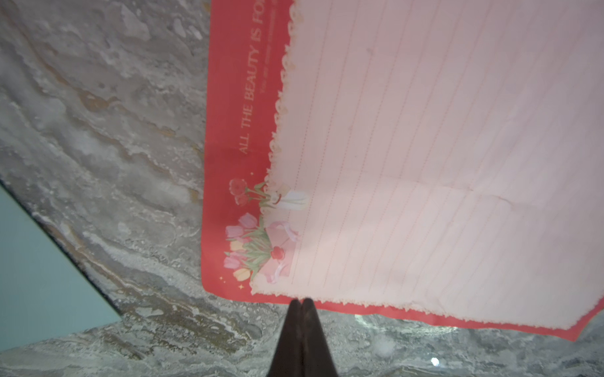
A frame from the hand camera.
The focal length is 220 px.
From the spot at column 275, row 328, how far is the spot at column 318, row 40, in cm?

Approximately 15.6 centimetres

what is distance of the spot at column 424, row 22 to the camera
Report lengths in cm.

Approximately 7.9 centimetres

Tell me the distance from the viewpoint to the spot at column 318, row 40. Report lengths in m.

Approximately 0.081 metres

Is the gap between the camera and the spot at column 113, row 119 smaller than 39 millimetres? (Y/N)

N

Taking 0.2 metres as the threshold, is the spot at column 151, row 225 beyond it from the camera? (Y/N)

N

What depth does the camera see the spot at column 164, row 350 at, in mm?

Approximately 155 millimetres

